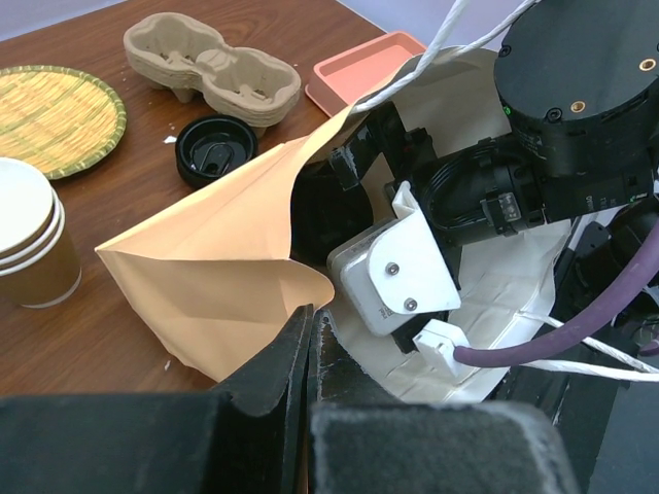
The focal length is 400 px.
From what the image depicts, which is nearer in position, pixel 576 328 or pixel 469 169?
pixel 576 328

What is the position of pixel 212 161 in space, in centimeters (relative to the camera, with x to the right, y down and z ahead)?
(-13.8, -10.0, 44.8)

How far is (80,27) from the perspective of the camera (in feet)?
1.84

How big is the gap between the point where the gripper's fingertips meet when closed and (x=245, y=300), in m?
0.04

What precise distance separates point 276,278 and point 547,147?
12.1cm

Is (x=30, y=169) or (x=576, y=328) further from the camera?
(x=30, y=169)

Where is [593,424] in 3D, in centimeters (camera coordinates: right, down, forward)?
(26.8, 18.1, 41.2)

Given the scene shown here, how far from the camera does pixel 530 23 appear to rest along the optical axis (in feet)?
0.48

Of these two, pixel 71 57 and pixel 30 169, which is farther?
pixel 71 57

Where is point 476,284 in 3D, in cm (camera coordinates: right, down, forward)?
(9.4, 2.3, 27.0)

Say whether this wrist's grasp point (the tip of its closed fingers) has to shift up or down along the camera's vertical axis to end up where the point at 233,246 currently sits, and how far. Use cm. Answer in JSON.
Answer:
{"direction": "up", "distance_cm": 2.6}

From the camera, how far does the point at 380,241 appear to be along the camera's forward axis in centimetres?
16.5

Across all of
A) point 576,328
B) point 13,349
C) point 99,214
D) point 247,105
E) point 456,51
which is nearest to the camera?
point 576,328

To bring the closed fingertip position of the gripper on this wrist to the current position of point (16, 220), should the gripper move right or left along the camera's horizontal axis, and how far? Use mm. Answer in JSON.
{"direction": "left", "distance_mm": 217}

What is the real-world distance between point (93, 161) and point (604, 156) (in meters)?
0.46

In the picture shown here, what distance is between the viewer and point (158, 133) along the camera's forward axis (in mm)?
494

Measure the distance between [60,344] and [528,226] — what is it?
38.3 centimetres

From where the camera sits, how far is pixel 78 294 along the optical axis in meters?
0.37

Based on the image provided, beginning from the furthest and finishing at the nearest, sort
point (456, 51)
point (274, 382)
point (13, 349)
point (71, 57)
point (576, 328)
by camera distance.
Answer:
point (71, 57) → point (13, 349) → point (456, 51) → point (576, 328) → point (274, 382)

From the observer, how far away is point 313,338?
0.11 meters

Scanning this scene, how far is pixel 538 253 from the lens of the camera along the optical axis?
0.839 feet

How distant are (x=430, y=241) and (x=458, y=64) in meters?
0.10

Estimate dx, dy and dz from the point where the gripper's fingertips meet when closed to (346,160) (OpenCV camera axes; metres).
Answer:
(0.013, -0.070, 0.057)

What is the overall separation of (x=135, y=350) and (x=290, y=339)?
31.0 centimetres

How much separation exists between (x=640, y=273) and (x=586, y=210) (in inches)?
3.74

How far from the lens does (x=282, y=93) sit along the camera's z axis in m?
0.48

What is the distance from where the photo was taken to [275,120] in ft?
1.58
